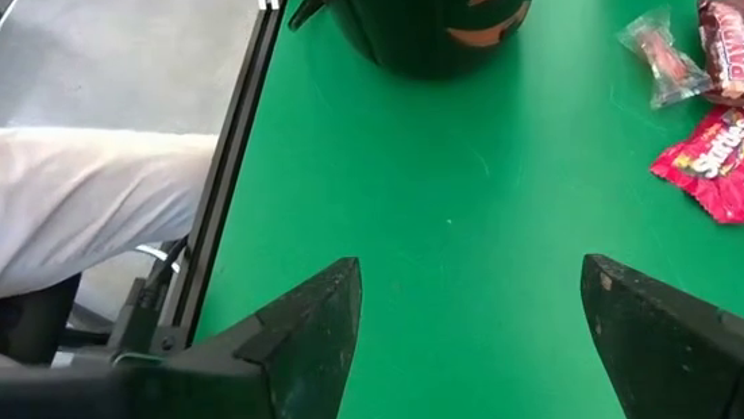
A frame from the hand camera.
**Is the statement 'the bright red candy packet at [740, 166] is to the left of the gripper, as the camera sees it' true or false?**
false

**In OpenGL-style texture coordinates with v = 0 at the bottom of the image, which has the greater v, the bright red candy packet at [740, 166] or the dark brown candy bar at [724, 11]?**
the dark brown candy bar

